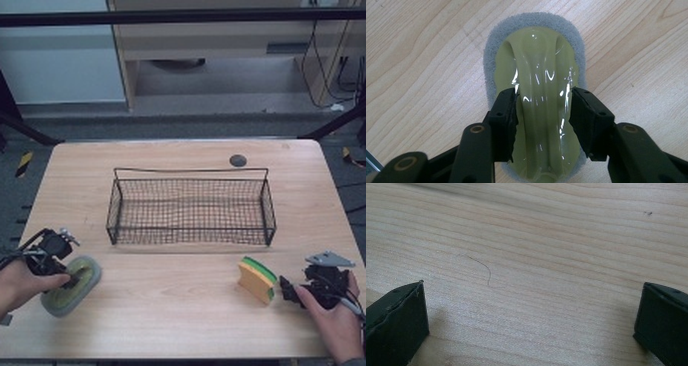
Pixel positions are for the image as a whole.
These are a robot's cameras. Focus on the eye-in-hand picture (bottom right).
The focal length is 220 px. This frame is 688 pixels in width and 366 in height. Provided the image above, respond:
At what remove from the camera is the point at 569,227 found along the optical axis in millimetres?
123

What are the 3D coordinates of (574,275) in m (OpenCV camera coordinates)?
(0.023, 0.001, 0.109)

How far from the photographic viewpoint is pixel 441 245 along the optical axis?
0.371 feet

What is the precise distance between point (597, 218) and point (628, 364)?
0.253ft

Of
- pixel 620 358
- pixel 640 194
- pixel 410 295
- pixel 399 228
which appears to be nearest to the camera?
pixel 410 295

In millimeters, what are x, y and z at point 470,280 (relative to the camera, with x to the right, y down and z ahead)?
(-28, 3, 105)

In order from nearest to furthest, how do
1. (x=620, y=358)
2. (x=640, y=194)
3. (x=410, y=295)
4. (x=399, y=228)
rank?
(x=410, y=295) < (x=620, y=358) < (x=399, y=228) < (x=640, y=194)

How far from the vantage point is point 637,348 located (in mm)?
95

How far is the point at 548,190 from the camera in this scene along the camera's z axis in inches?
5.30

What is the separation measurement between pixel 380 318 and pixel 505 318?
0.052 metres

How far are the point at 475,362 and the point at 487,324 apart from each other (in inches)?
0.65

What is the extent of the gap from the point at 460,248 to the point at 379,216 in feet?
0.179

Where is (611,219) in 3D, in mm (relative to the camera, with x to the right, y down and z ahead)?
(48, -31, 127)

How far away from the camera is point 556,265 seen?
0.365 ft

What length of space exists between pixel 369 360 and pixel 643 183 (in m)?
0.165

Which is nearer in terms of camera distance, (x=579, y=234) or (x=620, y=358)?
(x=620, y=358)

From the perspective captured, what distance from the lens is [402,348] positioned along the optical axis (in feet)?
0.216

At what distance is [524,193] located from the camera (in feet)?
0.435

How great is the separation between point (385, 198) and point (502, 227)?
7.5 centimetres

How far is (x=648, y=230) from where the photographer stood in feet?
0.408

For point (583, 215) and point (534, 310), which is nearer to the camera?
point (534, 310)

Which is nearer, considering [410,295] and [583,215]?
[410,295]

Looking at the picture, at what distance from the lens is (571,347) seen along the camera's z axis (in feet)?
0.308
